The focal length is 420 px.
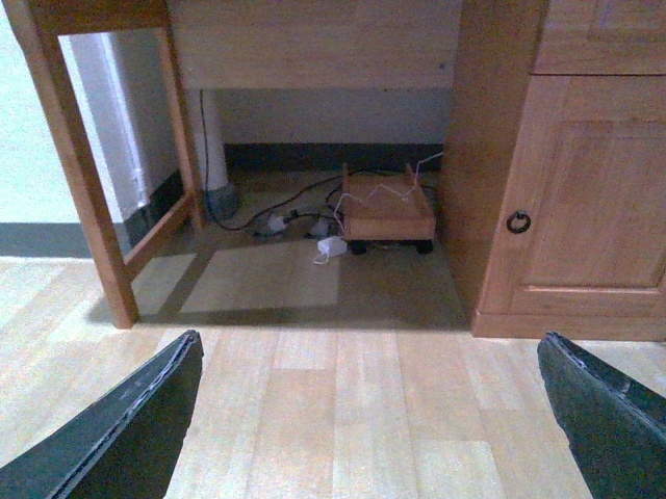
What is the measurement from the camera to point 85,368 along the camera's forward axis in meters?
0.82

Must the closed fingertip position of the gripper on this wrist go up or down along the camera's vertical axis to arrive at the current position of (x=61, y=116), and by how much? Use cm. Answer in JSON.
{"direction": "up", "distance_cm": 25.4}

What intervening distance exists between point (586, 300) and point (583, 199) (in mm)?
237

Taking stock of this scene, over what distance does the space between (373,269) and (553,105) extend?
0.59 meters

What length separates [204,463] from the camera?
65.1cm

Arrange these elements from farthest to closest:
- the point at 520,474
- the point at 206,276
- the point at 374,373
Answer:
the point at 206,276 → the point at 374,373 → the point at 520,474

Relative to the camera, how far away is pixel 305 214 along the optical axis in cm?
139.5

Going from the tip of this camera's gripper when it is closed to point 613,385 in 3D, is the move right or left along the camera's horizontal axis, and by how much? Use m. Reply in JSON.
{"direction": "right", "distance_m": 0.045}

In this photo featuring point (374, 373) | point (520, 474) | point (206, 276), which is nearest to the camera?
point (520, 474)

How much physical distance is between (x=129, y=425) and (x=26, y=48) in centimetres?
79.7

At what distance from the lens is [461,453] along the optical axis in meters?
0.66

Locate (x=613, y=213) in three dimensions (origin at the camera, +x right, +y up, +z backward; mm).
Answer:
(511, 75, -750)

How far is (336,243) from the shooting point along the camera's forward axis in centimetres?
119.6

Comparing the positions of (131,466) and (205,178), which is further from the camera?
(205,178)

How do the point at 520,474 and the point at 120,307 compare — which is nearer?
the point at 520,474

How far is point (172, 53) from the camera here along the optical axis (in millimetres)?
1082

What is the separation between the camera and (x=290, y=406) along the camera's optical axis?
0.74 meters

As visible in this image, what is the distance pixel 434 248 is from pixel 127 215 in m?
0.86

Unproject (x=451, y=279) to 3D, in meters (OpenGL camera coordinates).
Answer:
(0.304, -0.064, -1.072)

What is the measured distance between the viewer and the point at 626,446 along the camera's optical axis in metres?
0.07

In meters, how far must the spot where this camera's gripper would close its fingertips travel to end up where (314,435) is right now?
0.66

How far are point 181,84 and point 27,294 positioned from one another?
26.61 inches

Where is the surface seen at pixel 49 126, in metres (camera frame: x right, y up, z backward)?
(-0.484, 0.219, -0.699)

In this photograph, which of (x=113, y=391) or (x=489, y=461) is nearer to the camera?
(x=113, y=391)

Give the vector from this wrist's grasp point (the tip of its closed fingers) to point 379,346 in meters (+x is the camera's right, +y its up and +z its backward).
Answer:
(0.089, -0.171, -0.770)

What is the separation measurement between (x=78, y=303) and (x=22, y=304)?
135 millimetres

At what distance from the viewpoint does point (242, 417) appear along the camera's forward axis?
2.378 ft
